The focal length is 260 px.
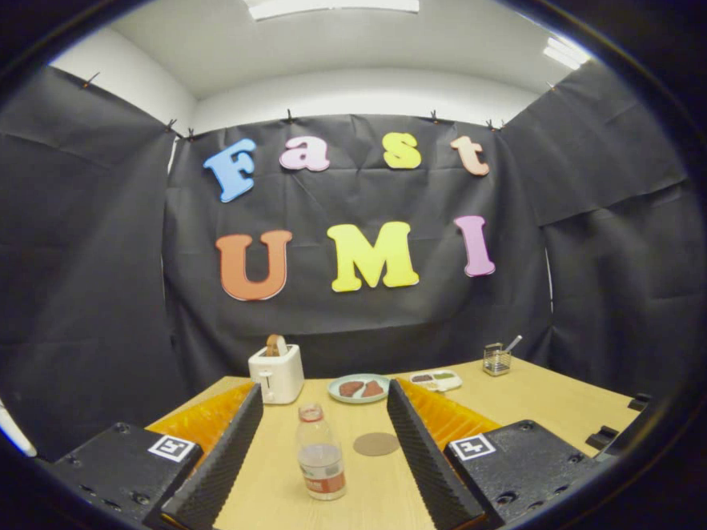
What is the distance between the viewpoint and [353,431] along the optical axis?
0.485m

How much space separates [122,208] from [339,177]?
3.083 ft

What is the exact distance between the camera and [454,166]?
3.698ft

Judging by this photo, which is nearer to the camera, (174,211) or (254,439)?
(254,439)

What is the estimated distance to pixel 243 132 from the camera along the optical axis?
1.102 m

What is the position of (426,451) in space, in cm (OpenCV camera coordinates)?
(3.2, 8.1, 7.0)

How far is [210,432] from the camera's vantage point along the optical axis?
0.073m

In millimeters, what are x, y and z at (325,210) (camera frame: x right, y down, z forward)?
(-114, -261, 1057)

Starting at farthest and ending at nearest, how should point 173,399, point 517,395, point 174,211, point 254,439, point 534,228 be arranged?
point 534,228 > point 174,211 > point 173,399 > point 517,395 > point 254,439

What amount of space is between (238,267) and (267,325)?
298 millimetres

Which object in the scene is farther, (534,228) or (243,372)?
(534,228)

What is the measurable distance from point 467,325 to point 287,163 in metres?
1.146

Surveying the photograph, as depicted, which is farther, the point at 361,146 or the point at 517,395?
the point at 361,146

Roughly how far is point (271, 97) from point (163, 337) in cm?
187.6

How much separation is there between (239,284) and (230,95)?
71.46 inches

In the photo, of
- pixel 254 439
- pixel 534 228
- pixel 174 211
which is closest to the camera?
pixel 254 439

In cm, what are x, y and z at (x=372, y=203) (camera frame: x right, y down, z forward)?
(8.7, -30.1, 108.1)

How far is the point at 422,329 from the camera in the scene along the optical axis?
3.221 feet

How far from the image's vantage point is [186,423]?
0.237 feet

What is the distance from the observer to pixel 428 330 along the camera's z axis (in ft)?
3.225

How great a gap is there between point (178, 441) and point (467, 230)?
118.6cm

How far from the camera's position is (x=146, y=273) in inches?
30.74

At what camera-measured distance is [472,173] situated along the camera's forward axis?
1.125m
